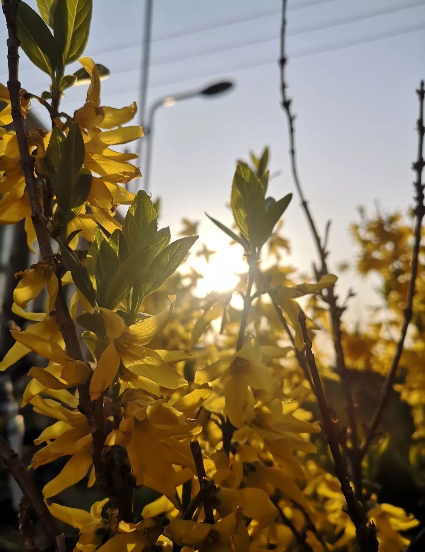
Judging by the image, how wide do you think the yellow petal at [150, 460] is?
0.011 m
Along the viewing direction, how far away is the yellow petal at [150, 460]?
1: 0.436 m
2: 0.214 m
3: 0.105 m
2
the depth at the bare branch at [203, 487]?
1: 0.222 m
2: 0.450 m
1
